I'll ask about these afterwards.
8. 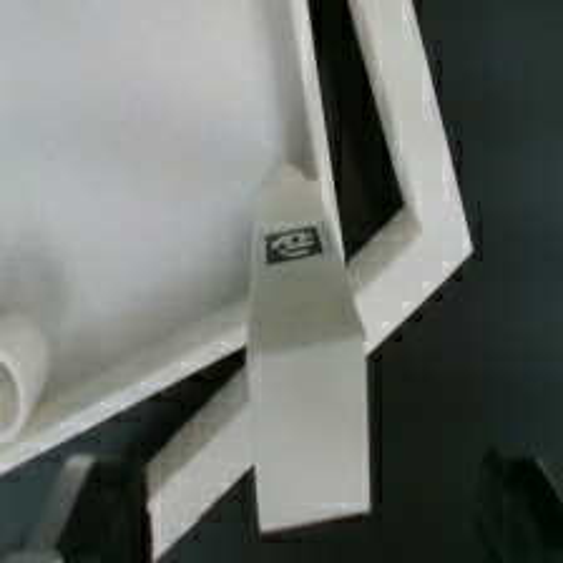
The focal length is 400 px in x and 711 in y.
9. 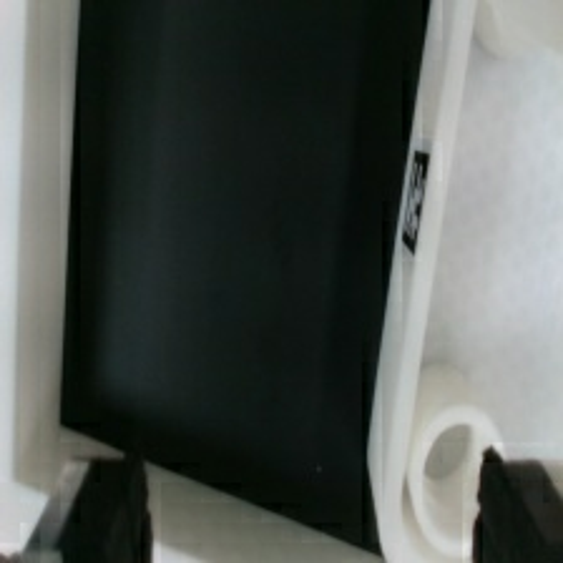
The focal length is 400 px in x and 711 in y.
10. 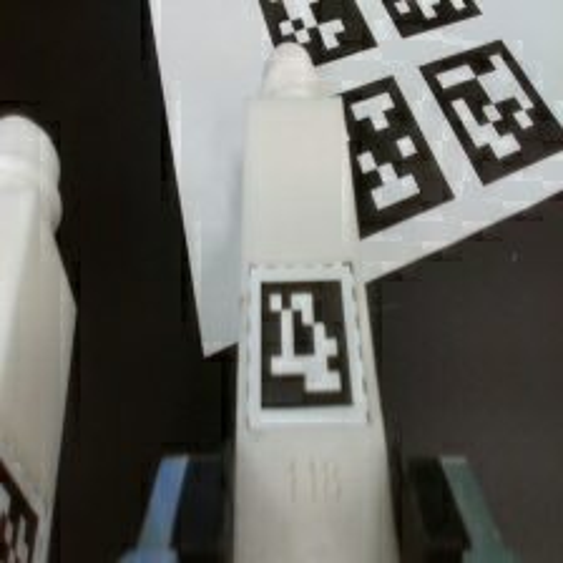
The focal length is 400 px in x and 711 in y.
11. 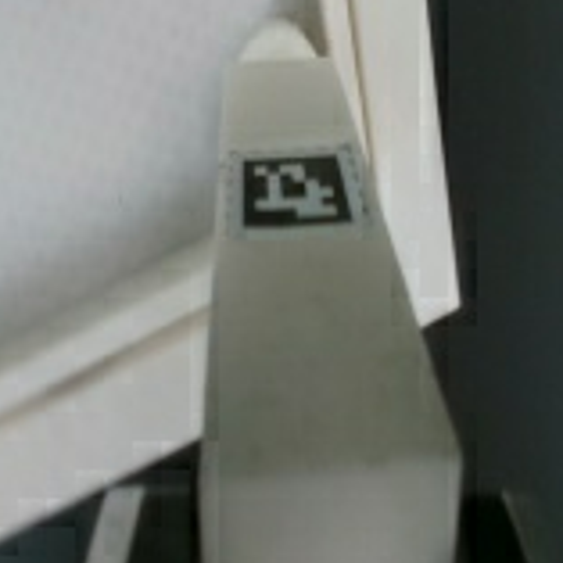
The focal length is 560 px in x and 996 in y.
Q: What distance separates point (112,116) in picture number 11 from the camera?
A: 199 millimetres
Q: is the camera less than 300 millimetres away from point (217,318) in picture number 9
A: yes
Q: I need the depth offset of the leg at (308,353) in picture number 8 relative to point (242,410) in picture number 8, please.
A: -121 millimetres
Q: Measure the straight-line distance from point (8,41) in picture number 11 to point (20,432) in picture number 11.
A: 75 millimetres
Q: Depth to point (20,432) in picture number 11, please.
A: 191 millimetres
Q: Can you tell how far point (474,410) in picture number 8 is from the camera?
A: 259 millimetres
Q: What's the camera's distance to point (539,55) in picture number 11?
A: 203 millimetres
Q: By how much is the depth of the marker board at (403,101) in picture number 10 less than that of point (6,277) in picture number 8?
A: 49 millimetres
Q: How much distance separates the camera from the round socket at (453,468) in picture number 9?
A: 163 millimetres
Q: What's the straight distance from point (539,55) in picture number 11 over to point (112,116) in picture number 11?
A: 153 millimetres
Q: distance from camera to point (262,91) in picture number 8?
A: 213 millimetres
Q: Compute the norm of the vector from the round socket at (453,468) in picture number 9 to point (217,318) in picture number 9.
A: 104 millimetres
